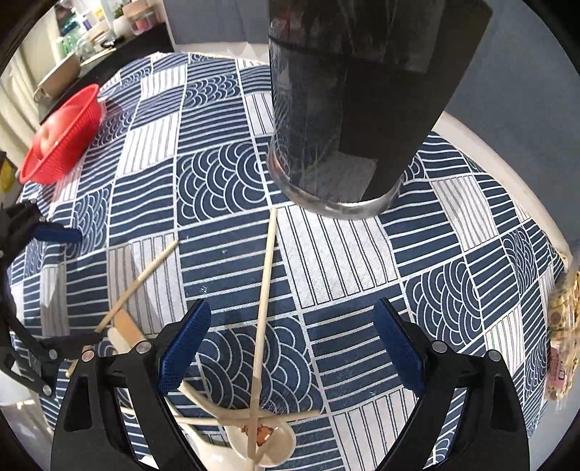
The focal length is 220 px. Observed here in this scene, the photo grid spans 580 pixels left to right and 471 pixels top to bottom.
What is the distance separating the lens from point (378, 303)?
0.352 feet

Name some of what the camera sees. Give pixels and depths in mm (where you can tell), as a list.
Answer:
- black holder (355, 109): 78 mm
- red basket (62, 145)
- chopstick (265, 290): 130 mm

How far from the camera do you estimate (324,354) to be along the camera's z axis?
12.5cm

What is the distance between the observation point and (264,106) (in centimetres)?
19.9

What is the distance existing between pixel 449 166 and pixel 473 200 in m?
0.044

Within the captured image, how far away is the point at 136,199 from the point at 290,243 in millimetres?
142

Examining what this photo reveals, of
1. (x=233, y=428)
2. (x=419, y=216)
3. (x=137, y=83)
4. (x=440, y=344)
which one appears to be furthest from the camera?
(x=137, y=83)

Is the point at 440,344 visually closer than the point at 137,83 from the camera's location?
Yes

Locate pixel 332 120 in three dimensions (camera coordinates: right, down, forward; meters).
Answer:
(0.019, -0.054, 0.088)

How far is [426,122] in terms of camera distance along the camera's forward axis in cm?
8.3

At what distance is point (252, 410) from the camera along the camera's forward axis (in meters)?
0.098

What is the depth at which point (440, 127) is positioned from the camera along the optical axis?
0.202 m

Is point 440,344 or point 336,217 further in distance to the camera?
point 336,217

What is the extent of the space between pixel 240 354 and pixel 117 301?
0.107 m

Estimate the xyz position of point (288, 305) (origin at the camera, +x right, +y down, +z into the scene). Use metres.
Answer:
(0.000, 0.041, 0.136)

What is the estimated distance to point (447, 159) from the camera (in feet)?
0.597

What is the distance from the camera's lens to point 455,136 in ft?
0.649

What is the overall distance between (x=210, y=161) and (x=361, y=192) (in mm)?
125
